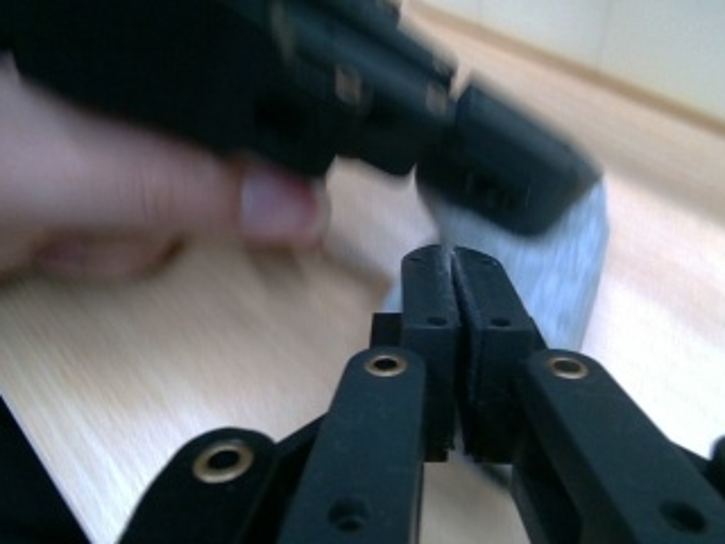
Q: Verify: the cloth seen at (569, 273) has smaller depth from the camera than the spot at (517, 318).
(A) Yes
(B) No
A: B
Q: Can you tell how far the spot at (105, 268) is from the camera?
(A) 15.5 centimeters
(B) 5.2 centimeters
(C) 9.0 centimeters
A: A
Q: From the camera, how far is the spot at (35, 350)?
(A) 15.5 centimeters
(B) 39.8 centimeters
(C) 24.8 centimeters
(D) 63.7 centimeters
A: A
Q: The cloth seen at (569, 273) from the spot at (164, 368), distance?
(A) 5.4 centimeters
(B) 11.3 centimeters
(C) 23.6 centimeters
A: B
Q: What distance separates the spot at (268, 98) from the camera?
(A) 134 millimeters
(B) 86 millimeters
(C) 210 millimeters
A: B
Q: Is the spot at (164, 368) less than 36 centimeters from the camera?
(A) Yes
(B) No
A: A
